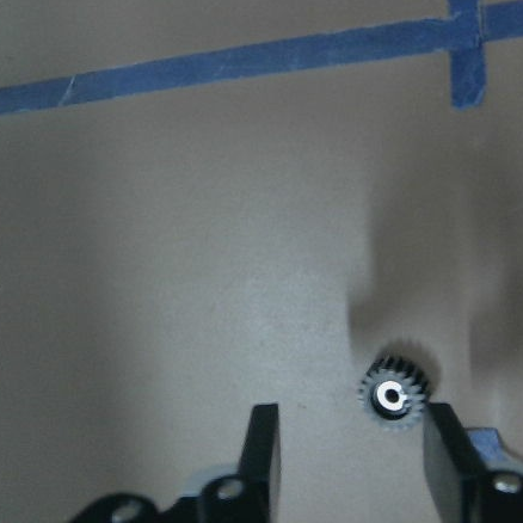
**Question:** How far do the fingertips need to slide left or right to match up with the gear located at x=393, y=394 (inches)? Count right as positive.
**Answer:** +0.6

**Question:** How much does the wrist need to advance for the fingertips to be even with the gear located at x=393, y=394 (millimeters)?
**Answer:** 24

